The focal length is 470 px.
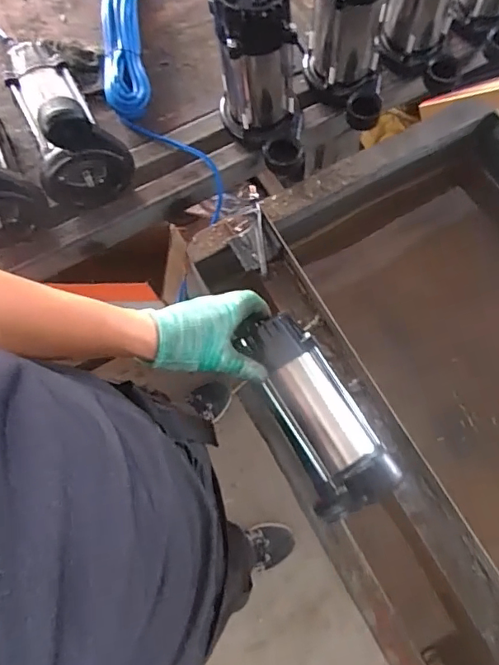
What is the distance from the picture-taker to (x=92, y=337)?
44.8 cm

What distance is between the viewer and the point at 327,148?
2.588 ft

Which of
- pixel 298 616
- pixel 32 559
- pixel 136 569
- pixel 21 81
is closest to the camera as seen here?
pixel 32 559

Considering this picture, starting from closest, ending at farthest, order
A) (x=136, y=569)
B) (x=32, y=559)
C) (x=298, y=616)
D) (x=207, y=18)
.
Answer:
(x=32, y=559) < (x=136, y=569) < (x=207, y=18) < (x=298, y=616)

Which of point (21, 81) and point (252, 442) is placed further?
point (252, 442)

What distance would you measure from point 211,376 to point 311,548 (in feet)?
1.835

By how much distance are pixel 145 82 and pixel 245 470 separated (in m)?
1.010

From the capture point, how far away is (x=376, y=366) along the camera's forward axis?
0.796m

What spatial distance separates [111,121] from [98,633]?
2.286 feet

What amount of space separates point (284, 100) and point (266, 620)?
4.099 ft

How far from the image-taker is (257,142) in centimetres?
70.5

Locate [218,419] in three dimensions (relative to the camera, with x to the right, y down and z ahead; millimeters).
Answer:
(-78, 245, 1371)

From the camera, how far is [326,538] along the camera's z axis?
0.594 meters

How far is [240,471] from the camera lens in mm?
1361

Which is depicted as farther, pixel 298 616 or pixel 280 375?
pixel 298 616

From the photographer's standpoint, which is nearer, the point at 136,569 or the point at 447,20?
the point at 136,569

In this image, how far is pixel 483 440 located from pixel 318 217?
0.461 m

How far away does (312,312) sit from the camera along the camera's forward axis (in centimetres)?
64.8

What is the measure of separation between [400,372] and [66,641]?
2.148 feet

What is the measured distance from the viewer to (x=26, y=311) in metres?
0.428

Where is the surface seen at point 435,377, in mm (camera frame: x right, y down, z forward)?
(327, 78, 788)

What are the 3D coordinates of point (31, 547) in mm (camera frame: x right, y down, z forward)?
(-104, 104, 248)

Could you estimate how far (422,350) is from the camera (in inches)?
31.19
